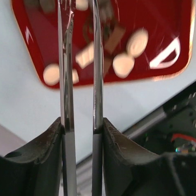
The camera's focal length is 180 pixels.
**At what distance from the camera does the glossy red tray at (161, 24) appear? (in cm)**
25.5

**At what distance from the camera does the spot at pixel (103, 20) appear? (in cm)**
24.4

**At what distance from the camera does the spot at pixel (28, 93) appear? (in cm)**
35.2

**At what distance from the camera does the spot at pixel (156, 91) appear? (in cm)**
31.4

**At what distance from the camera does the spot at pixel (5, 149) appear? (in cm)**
45.7

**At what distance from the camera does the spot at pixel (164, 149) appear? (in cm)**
34.7

